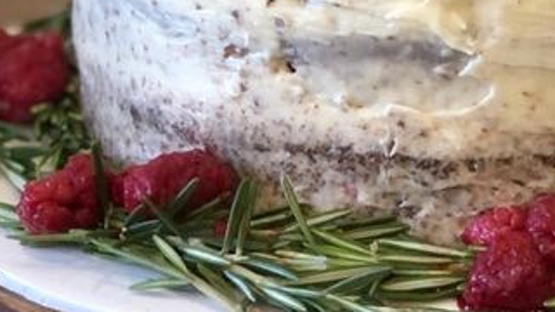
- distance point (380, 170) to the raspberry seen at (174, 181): 5cm
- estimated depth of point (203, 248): 64cm
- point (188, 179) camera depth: 66cm
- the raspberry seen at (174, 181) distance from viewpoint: 66cm
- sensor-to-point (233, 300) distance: 63cm
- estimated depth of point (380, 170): 65cm
